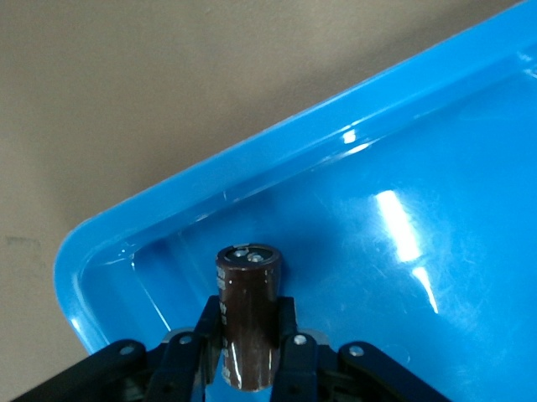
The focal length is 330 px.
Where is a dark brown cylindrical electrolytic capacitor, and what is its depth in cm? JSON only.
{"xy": [248, 268], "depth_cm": 13.4}
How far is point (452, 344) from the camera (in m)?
0.166
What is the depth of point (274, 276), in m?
0.141
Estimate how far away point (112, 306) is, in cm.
15.9
